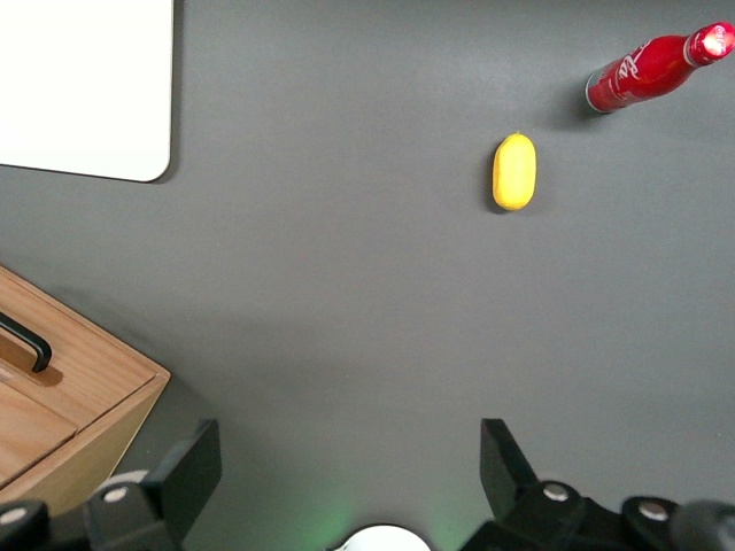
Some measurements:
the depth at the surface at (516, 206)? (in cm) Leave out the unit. 52.2
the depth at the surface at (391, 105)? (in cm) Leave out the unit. 53.2
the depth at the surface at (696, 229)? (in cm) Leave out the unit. 55.1
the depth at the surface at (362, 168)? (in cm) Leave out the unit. 54.6
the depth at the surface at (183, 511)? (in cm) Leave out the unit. 11.3
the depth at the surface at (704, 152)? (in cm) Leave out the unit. 53.4
